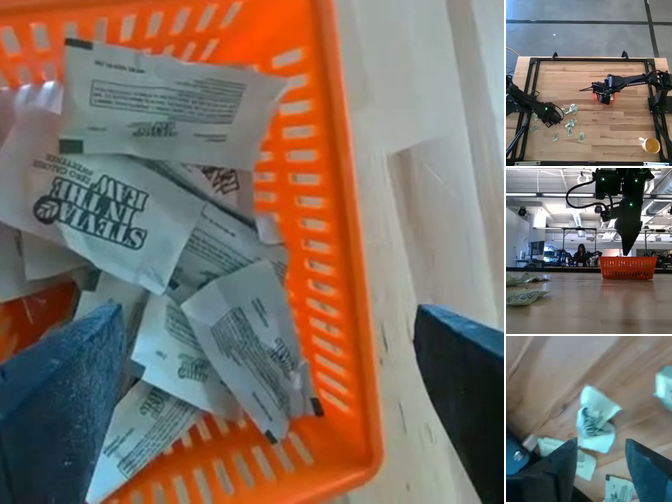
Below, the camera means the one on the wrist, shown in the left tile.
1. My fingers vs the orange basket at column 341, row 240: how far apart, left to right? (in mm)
right 22
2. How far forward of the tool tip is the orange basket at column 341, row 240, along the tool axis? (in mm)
36
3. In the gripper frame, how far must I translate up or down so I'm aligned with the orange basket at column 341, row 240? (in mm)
up 7
